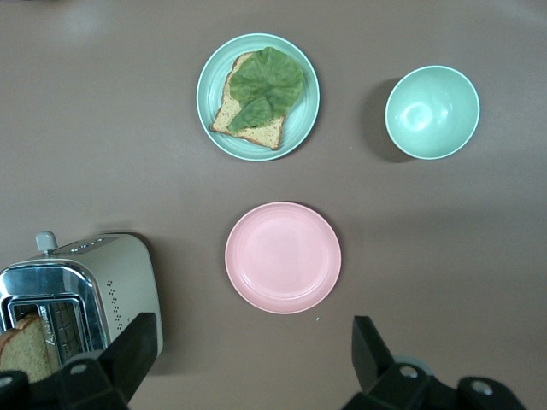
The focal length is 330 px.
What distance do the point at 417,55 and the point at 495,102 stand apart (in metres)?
0.145

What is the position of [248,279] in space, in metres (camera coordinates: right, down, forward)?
(-0.050, 0.128, 0.595)

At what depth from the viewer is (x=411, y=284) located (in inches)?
22.82

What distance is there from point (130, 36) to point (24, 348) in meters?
0.501

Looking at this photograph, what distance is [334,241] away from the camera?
22.32 inches

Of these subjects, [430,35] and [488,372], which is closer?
[430,35]

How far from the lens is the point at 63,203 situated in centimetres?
60.9

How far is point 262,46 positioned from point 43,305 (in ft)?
1.625

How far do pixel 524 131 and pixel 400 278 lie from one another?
1.016 ft

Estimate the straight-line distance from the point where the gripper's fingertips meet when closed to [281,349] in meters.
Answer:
0.497

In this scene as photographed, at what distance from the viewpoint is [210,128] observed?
1.780 feet

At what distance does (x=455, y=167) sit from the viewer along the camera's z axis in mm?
545

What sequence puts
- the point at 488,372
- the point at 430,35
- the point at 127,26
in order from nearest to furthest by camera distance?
the point at 430,35 < the point at 127,26 < the point at 488,372

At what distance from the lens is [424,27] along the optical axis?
1.699 ft

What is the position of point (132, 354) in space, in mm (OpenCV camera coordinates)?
(-55, 56, 126)

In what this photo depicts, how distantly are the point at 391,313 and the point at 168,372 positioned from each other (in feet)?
1.443

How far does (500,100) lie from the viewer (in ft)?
1.720

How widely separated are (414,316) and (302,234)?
248 mm

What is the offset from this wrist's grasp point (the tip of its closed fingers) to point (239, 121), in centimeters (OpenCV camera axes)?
(-4.7, -19.9, 35.9)

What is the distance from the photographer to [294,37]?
535mm

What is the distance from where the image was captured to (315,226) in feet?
1.869

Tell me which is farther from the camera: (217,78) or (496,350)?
(496,350)

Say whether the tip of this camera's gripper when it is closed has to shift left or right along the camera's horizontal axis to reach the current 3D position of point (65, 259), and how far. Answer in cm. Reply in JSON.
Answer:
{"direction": "left", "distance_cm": 27.4}

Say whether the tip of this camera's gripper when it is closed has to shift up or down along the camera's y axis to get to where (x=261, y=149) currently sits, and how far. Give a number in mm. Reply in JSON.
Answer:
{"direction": "up", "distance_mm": 162}

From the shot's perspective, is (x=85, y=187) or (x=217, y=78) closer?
(x=217, y=78)

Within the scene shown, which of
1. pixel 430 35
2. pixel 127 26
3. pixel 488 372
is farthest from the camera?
pixel 488 372

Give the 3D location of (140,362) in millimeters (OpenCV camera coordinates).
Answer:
(-55, 62, 133)
